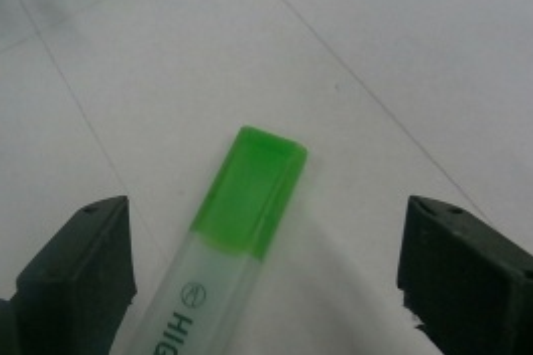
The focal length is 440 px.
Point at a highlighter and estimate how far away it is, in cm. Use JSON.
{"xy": [223, 261], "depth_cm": 12.5}
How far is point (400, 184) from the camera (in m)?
0.143
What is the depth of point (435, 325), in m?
0.086
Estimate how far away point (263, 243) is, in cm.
13.0
